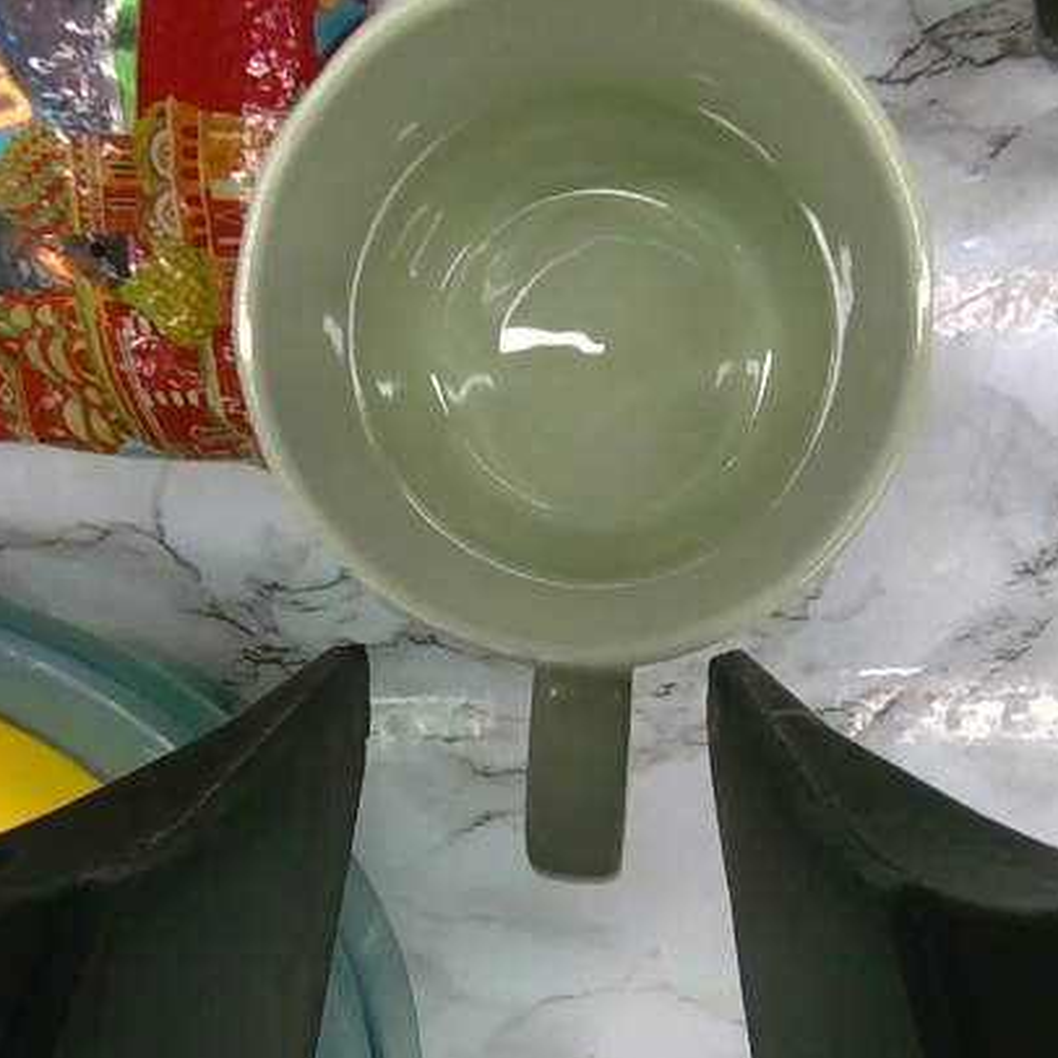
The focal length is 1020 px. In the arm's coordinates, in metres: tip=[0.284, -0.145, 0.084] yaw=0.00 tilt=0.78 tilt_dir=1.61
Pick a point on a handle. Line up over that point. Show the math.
Handle: at (579, 772)
Going straight down, the gripper lands at: (536, 677)
Gap right in the picture ~ 0.006 m
Gap up in the picture ~ -0.012 m
Picture right, in the arm's axes = (cos(yaw), sin(yaw)) = (cos(0.00), sin(0.00)) = (1.000, 0.000)
Picture up, in the arm's axes = (-sin(yaw), cos(yaw)) = (0.000, 1.000)
Move = gap right * picture right + gap up * picture up = 0.006 * (1.000, 0.000) + (-0.012) * (0.000, 1.000) = (0.006, -0.012) m
Goal = tip + move = (0.284, -0.145) + (0.006, -0.012) = (0.290, -0.157) m
Length of the move = sqrt(0.006**2 + (-0.012)**2) = 0.013 m
Lined up already (within 0.02 m)? 0.013 < 0.02, so yes
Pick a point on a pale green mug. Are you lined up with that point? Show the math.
Pale green mug: at (587, 303)
Going straight down, the gripper lands at: (536, 677)
Gap right in the picture ~ 0.005 m
Gap up in the picture ~ 0.063 m
Picture right, in the arm's axes = (cos(yaw), sin(yaw)) = (cos(0.00), sin(0.00)) = (1.000, 0.000)
Picture up, in the arm's axes = (-sin(yaw), cos(yaw)) = (0.000, 1.000)
Move = gap right * picture right + gap up * picture up = 0.005 * (1.000, 0.000) + 0.063 * (0.000, 1.000) = (0.005, 0.063) m
Goal = tip + move = (0.284, -0.145) + (0.005, 0.063) = (0.289, -0.082) m
Length of the move = sqrt(0.005**2 + 0.063**2) = 0.063 m
Lined up (within 0.02 m)? 0.063 >= 0.02, so no
